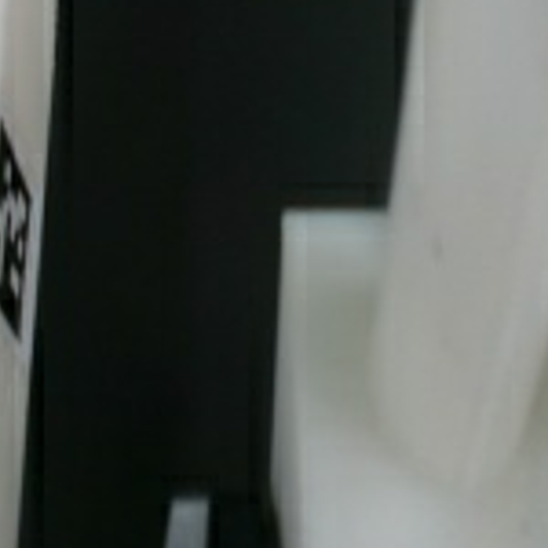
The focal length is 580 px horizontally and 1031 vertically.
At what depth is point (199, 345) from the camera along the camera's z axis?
0.13m

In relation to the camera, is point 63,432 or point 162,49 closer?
point 63,432

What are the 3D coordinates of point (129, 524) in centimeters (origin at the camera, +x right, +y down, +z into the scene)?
(-3.0, 2.9, 11.9)

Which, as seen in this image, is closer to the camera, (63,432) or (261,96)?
(63,432)

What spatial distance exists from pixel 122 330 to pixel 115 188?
2.1 cm

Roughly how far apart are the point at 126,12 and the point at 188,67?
1.9 centimetres

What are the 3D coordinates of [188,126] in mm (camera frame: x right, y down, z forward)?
(-21, -21, 142)

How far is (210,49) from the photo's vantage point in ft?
0.48

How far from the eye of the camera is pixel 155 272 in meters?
0.13

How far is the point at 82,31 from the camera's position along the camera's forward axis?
0.15 metres

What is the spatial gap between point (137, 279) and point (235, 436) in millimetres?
31

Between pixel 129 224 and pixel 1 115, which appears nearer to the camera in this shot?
pixel 1 115

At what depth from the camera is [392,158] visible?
144 millimetres

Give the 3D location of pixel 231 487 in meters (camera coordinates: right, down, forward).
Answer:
(-0.009, 0.026, 0.123)

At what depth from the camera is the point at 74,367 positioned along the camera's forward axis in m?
0.13

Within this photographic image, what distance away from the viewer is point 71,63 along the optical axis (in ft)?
0.47

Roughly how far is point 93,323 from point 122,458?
0.062ft

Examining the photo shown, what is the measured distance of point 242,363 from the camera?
0.425ft

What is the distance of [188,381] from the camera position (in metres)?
0.13
